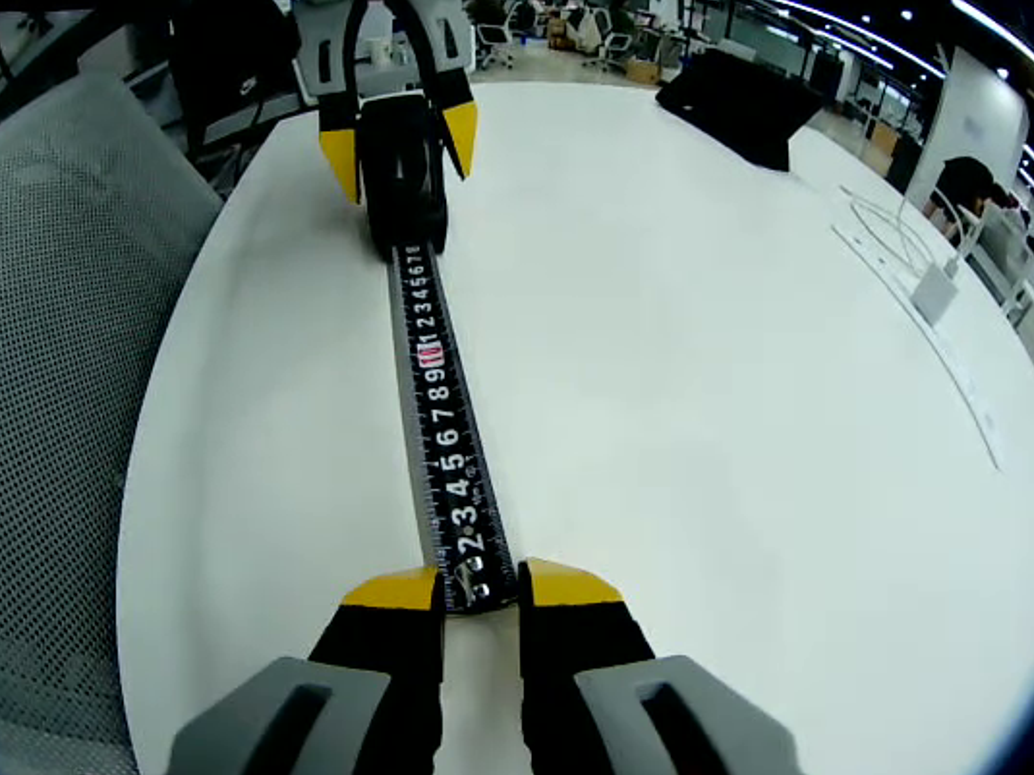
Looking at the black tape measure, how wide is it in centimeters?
2.6
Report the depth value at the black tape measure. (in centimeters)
13.7
